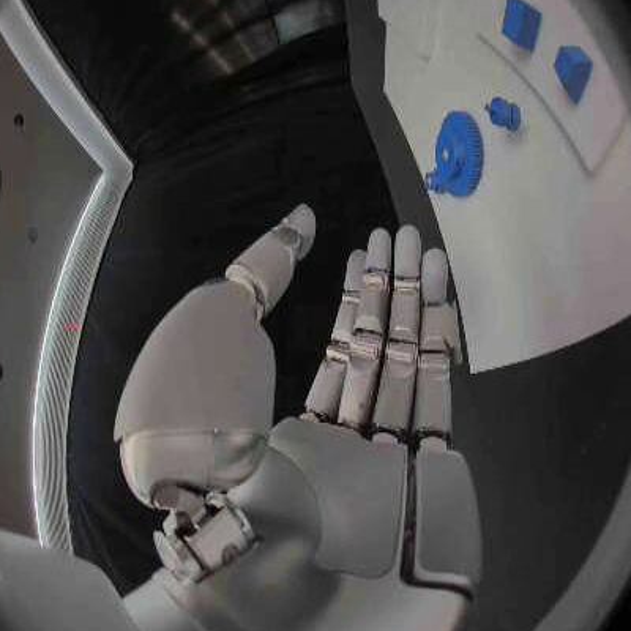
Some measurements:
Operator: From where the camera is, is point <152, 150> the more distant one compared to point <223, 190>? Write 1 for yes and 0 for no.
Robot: 1
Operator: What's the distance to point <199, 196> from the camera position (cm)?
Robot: 98.0
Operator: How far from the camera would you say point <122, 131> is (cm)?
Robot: 91.0
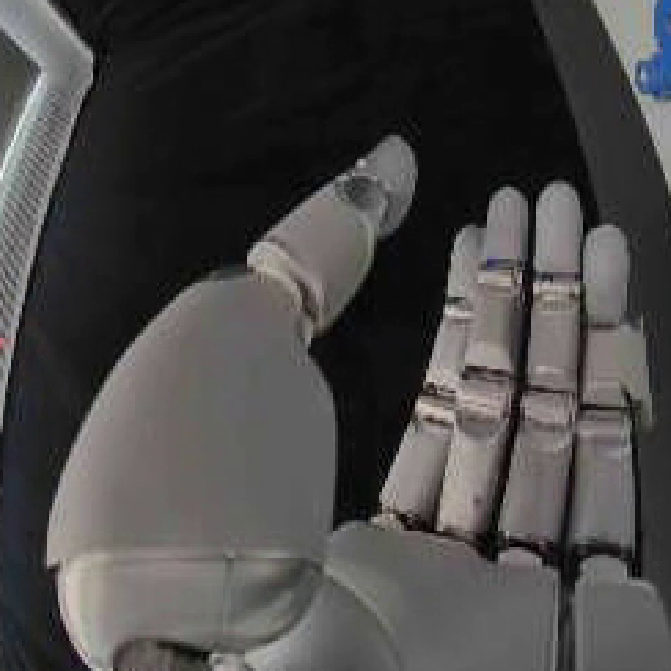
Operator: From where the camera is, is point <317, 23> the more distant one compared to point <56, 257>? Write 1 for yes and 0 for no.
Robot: 0
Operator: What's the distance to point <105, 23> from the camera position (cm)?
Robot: 124.8
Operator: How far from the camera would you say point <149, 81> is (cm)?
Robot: 119.2
